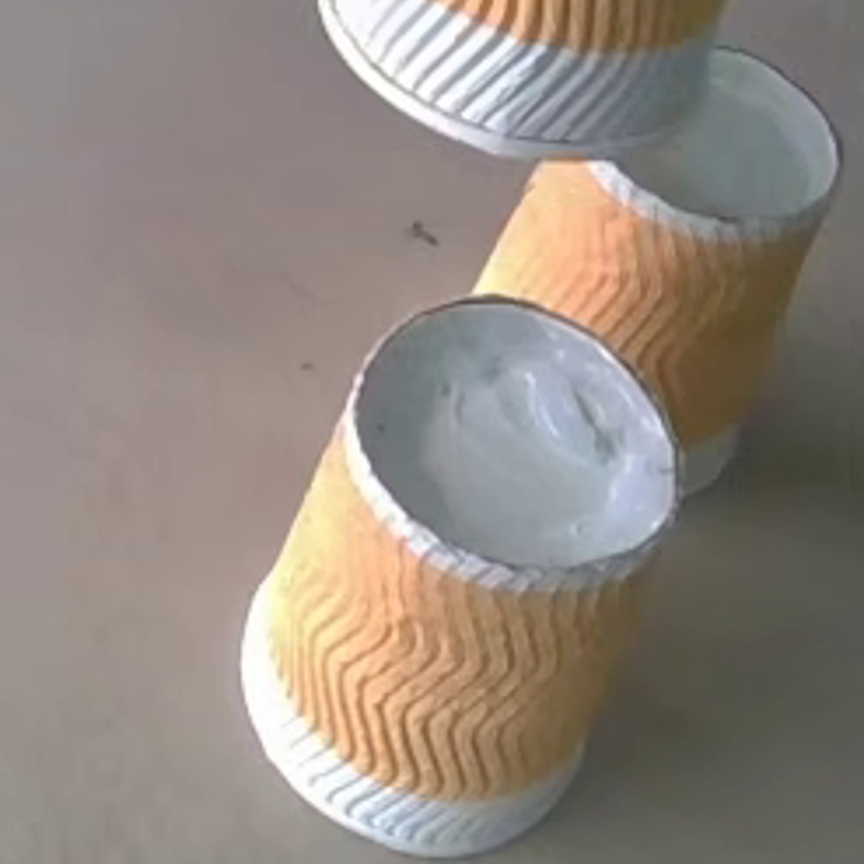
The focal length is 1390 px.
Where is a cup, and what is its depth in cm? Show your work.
Position in the image: (442, 617)
Endpoints: (307, 504), (620, 651)
Size in pixels = √((620 − 307)² + (651 − 504)²) = 346 px
Actual size ≈ 5.5 cm
Depth = focal length × actual size ÷ size in pixels = 1390 × 5.5 ÷ 346 = 22.1 cm
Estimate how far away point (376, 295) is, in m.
0.340
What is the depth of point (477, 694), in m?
0.219
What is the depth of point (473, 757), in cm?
23.2
